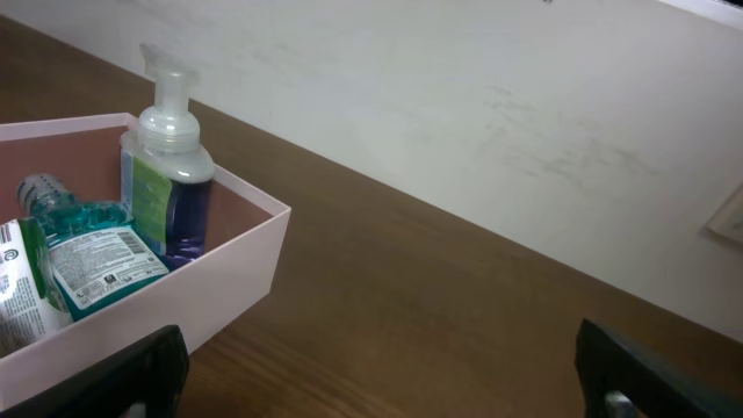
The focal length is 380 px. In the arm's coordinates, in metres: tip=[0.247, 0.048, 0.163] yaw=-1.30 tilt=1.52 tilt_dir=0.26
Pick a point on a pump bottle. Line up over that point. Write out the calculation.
Pump bottle: at (168, 144)
Where the gripper would land: below the image
Error right in the image ≈ -0.137 m
Error up in the image ≈ 0.198 m
Image right, in the arm's axes = (cos(yaw), sin(yaw)) = (cos(-1.30), sin(-1.30)) = (0.267, -0.964)
Image up, in the arm's axes = (-sin(yaw), cos(yaw)) = (0.964, 0.267)
Move = error right * image right + error up * image up = -0.137 * (0.267, -0.964) + 0.198 * (0.964, 0.267) = (0.154, 0.185) m
Target = tip + move = (0.247, 0.048) + (0.154, 0.185) = (0.401, 0.233) m
Distance to move = sqrt(0.154^2 + 0.185^2) = 0.241 m
Lined up before moving (within 0.02 m)? 0.241 >= 0.02, so no
